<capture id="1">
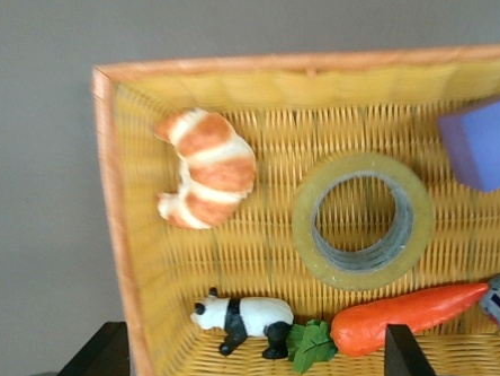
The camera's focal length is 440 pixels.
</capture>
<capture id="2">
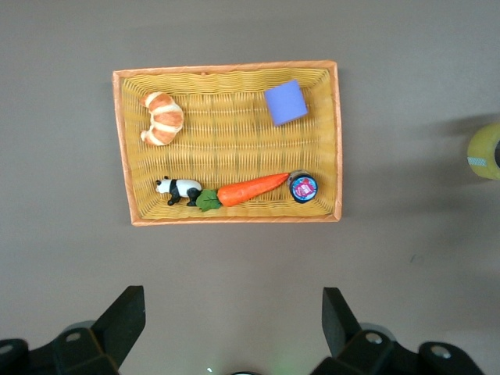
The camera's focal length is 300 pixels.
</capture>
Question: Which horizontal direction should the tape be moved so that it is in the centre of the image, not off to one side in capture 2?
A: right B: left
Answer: B: left

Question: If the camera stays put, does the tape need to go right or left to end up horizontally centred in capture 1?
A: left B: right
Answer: A: left

